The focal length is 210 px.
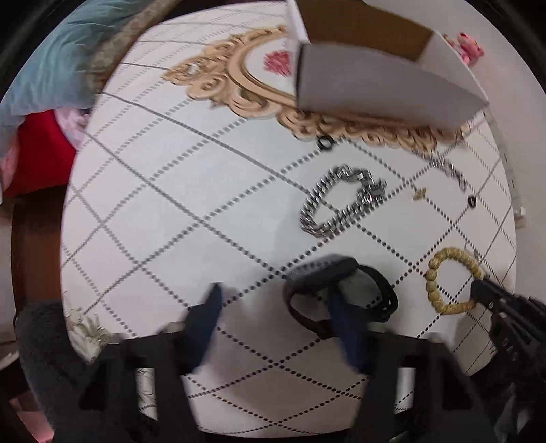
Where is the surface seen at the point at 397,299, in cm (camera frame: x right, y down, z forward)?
(9.0, 5.0, 13.0)

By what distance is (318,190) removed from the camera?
0.142 meters

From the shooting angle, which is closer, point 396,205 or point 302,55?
point 302,55

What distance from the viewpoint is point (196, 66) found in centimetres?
16.3

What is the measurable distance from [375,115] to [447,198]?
10.0 cm

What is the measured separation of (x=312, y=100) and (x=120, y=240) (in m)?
0.192

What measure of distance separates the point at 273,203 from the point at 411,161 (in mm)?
127

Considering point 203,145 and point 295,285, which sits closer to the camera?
point 295,285

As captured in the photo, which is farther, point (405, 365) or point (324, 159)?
point (324, 159)

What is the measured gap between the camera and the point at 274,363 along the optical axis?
129mm

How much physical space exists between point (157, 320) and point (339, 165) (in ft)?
0.595

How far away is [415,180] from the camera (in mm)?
144

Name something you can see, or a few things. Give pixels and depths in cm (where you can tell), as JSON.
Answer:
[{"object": "cardboard box", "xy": [375, 85], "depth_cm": 11.2}, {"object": "black band", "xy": [372, 283]}]

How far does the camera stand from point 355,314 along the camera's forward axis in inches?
3.42

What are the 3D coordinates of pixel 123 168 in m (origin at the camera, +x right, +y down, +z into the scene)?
(-0.138, -0.058, 0.148)

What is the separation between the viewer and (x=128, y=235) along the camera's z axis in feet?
0.462

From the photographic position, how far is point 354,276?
0.443 feet

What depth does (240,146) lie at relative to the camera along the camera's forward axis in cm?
14.8
